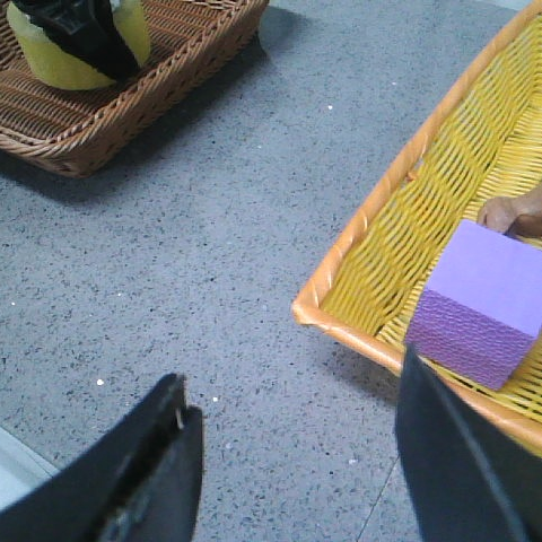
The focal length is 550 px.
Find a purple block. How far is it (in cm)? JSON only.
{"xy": [484, 302], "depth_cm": 28.8}
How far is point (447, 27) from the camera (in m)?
0.609
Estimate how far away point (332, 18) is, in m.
0.627
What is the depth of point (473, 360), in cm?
31.0
